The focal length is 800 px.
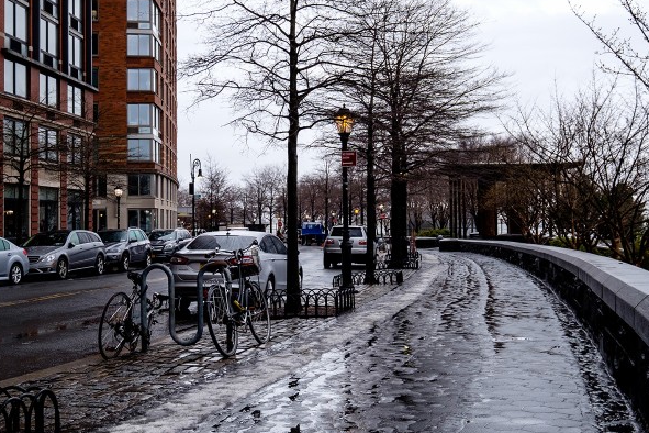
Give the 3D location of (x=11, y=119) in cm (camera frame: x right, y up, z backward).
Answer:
(-1561, 485, -3938)

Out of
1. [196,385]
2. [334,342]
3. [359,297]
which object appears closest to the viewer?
[196,385]

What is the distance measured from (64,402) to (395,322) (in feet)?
21.7

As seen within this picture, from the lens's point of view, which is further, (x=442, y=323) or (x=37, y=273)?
(x=37, y=273)

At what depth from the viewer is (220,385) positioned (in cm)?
794

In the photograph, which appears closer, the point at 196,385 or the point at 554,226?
the point at 196,385

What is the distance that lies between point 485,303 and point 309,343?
5986mm

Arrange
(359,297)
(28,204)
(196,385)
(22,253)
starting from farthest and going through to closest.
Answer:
(28,204) → (22,253) → (359,297) → (196,385)

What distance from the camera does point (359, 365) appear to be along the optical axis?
8.96 meters

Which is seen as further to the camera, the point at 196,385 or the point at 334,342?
the point at 334,342

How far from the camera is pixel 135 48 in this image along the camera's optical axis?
215 feet

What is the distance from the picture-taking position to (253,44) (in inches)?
600

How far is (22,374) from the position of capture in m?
9.06

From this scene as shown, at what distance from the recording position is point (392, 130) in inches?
904

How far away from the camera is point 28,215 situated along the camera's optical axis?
140ft

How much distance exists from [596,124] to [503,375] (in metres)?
15.3

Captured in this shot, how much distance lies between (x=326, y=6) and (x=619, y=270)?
26.0 ft

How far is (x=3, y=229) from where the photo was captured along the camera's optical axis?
3985cm

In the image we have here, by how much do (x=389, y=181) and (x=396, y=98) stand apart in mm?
8691

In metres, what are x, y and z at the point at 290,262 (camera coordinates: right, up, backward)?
(-0.63, -0.84, -14.66)

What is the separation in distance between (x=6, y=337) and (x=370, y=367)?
6218 mm

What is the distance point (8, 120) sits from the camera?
39.5 m

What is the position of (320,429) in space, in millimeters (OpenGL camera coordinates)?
(-34, -1642, -6199)
